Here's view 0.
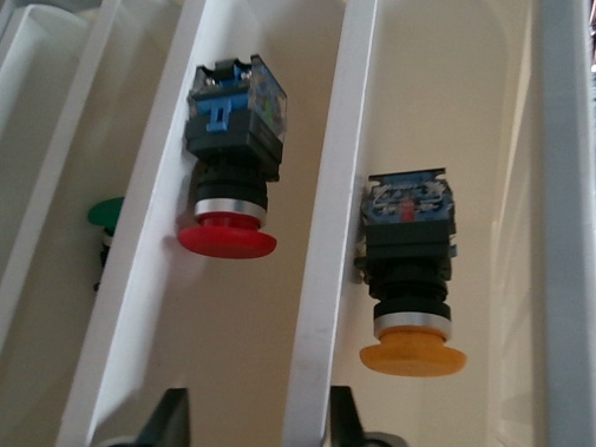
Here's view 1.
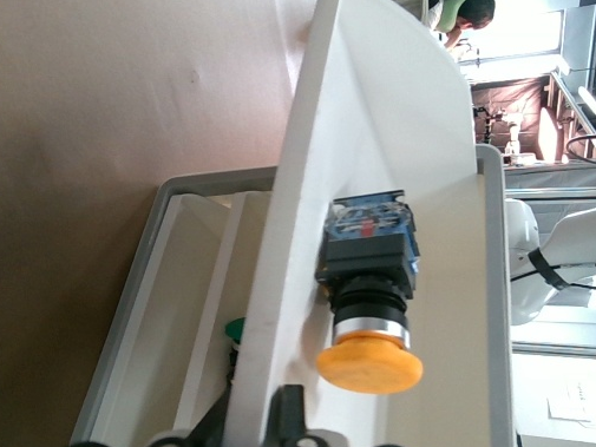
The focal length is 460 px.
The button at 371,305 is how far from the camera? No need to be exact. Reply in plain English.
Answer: The depth is 172 millimeters.
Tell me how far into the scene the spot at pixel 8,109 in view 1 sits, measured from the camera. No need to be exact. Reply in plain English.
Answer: Maybe 281 millimeters.
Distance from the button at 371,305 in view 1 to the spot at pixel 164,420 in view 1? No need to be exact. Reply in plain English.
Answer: They're about 258 millimeters apart.
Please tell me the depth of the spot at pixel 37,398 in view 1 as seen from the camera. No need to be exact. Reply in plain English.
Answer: About 291 millimeters from the camera.
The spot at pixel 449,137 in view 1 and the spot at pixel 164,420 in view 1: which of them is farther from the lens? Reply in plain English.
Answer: The spot at pixel 164,420 in view 1.
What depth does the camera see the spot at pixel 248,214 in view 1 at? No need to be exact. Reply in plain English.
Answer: Its depth is about 387 millimeters.
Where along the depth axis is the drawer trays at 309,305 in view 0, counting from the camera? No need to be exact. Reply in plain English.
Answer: I'd say 139 millimeters.
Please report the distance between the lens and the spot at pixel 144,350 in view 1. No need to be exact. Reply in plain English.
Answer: The depth is 359 millimeters.
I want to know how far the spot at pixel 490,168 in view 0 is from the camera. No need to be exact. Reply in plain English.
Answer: That's 237 millimeters.
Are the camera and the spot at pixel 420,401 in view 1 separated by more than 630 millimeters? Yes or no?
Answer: No.
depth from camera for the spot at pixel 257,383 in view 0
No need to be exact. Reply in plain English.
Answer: It's roughly 210 millimeters from the lens.
